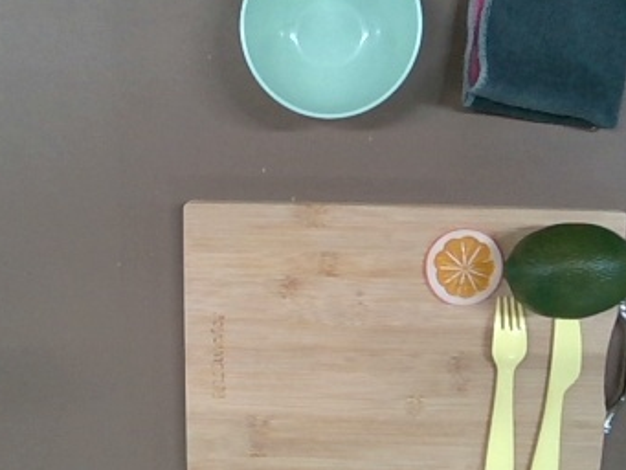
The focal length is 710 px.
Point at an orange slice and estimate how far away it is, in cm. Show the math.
Pixel: (465, 267)
Opposite edges: (463, 230), (463, 305)
Size in the image = 305 − 230 = 75 px
True size ≈ 5.8 cm
Distance = focal length × true size / size in the image = 710 × 5.8 / 75 = 54.9 cm
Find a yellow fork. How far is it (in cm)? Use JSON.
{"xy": [502, 395], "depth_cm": 55.3}
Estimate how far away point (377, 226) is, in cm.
53.5
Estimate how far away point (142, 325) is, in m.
0.57
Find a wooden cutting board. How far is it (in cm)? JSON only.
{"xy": [393, 349], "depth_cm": 55.3}
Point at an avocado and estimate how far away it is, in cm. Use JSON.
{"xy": [570, 270], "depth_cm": 47.5}
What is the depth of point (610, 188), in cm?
53.3
